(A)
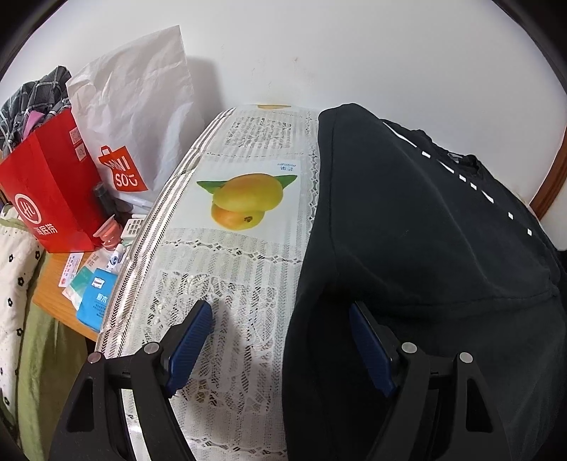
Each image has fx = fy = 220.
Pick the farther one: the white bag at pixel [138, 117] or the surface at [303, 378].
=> The white bag at pixel [138, 117].
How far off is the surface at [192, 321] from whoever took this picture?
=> About 89 millimeters.
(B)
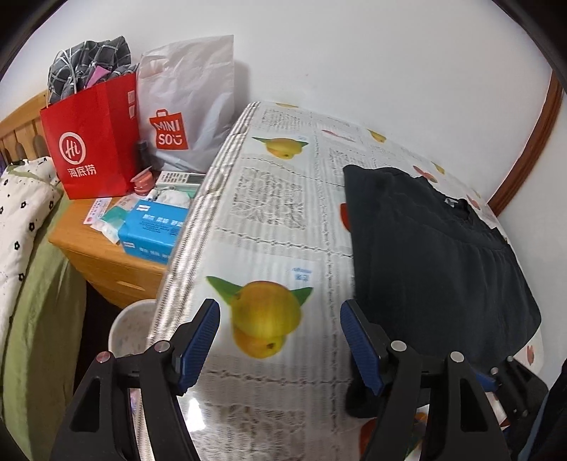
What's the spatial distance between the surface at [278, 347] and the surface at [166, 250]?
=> About 241 millimeters.
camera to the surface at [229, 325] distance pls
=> About 140 millimeters.
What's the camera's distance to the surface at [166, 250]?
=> About 297 millimeters.
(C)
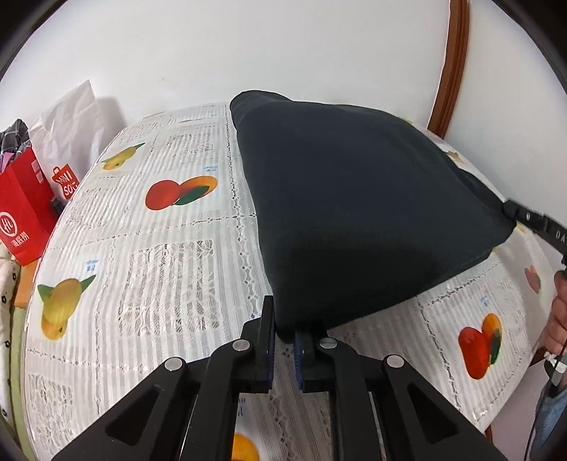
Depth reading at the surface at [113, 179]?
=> About 221 millimeters.
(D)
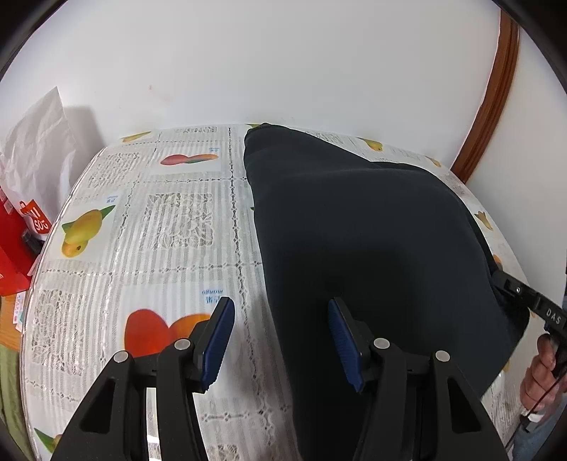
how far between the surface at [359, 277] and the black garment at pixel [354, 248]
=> About 21 millimeters.
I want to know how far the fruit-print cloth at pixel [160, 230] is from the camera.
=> About 188 millimeters.
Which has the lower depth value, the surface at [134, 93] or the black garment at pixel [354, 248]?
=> The black garment at pixel [354, 248].
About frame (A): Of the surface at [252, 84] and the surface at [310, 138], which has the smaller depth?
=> The surface at [310, 138].
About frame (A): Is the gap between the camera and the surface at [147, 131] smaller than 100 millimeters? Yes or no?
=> No.
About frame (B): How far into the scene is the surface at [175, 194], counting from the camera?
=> About 393 millimeters.
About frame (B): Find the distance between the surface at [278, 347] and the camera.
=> About 139 millimeters.
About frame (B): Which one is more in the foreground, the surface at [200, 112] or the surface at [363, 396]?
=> The surface at [363, 396].
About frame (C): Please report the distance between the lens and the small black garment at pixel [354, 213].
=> About 107 millimeters.
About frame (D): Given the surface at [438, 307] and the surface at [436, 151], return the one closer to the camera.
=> The surface at [438, 307].
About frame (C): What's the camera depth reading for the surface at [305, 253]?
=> About 93 millimeters.
